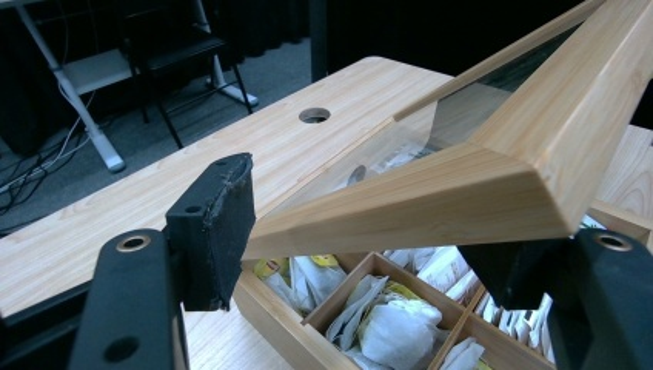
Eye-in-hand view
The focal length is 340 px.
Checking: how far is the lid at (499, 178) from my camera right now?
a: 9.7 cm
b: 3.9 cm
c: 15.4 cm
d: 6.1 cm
d
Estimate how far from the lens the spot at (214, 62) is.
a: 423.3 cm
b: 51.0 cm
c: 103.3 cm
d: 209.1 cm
d
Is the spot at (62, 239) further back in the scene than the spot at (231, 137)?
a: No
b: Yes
a
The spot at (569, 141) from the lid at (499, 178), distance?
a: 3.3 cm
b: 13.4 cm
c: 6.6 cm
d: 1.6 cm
d
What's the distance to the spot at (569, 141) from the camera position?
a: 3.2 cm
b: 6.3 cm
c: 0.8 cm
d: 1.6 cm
b
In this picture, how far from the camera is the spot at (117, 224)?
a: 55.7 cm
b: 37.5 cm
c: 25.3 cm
b
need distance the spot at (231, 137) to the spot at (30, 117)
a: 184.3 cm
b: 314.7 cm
a
